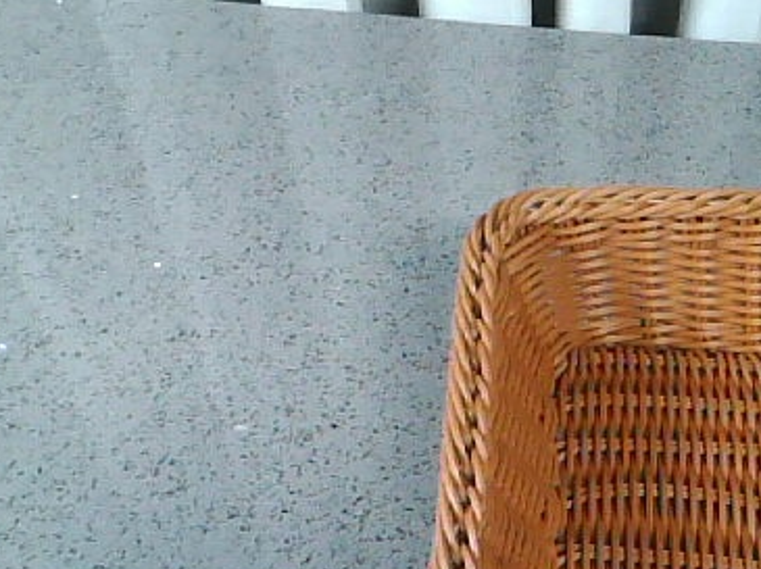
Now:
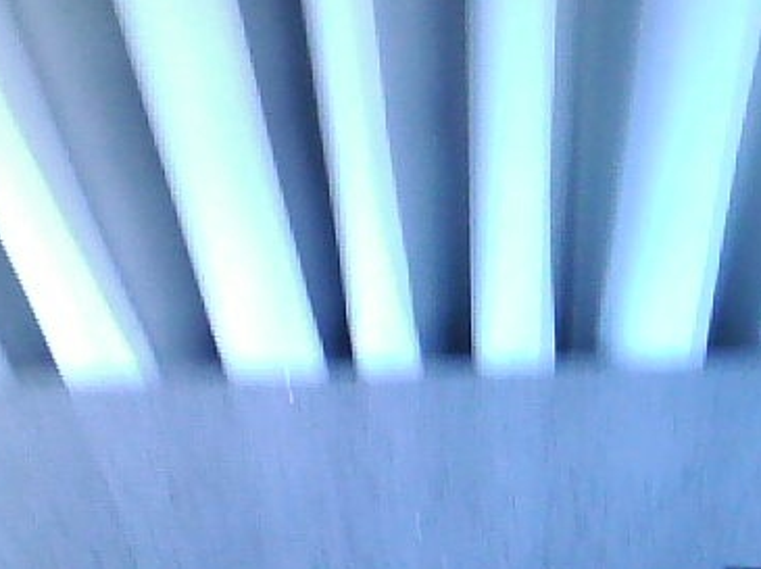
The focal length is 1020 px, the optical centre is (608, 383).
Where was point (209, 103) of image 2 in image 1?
out of view
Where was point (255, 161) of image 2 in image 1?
out of view
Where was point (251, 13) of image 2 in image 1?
out of view
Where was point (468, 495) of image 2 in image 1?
[685, 128]
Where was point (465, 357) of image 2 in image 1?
[680, 13]
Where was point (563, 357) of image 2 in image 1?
out of view
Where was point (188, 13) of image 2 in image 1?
out of view
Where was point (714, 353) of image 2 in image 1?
out of view
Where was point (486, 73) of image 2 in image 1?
out of view
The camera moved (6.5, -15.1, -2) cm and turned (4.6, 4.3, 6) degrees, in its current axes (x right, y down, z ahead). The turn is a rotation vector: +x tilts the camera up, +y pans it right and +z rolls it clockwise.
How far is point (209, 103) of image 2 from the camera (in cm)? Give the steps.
Match in image 1: out of view, so can't triangulate
Depth by eye ≈ 46.9 cm
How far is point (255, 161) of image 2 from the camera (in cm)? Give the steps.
Match in image 1: out of view, so can't triangulate
Depth by eye ≈ 49.7 cm
